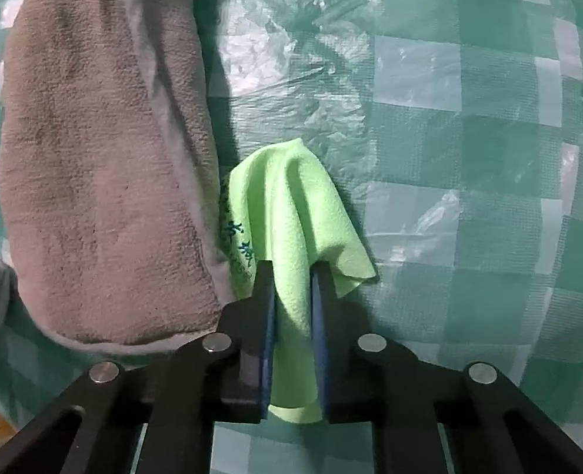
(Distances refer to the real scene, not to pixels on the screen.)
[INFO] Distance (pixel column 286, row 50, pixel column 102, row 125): 7.9 centimeters
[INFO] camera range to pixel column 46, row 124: 10.5 centimeters
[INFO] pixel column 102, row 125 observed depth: 11.4 centimeters
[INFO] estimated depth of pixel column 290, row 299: 10.7 centimeters
